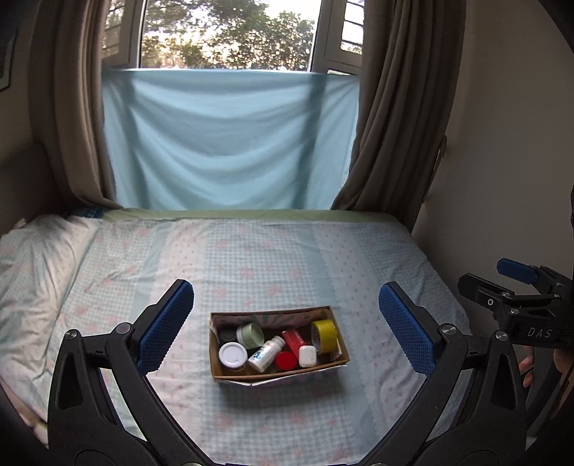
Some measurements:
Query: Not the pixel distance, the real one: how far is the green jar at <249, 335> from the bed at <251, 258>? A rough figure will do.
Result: about 32 centimeters
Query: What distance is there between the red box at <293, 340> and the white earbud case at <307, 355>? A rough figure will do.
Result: about 6 centimeters
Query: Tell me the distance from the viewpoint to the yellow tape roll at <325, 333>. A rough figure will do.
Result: about 49 centimeters
